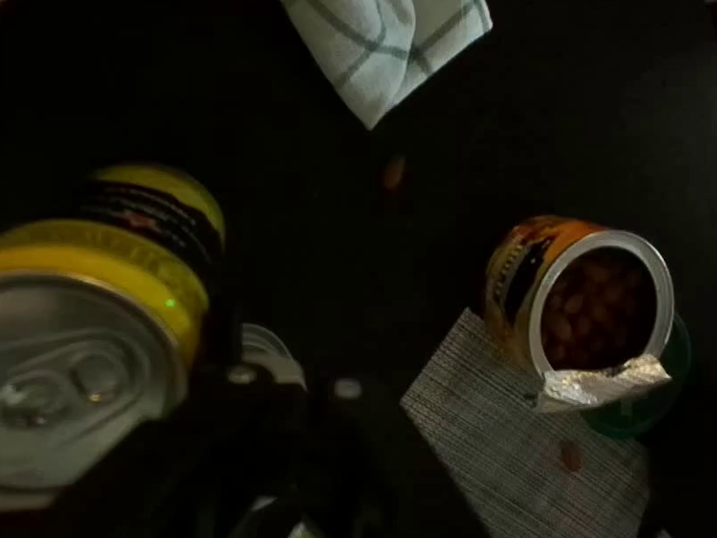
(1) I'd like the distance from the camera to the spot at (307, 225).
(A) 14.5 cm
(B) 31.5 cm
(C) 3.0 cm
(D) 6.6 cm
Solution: B
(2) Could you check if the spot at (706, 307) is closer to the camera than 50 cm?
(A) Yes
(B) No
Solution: A
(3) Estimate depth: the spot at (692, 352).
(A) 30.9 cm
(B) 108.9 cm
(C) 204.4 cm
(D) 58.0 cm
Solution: A
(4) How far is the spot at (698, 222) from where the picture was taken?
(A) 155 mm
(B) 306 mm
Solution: B
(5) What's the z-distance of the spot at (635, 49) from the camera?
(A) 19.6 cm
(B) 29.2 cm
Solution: B
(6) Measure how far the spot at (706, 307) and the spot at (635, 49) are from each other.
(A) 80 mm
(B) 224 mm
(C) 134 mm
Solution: C
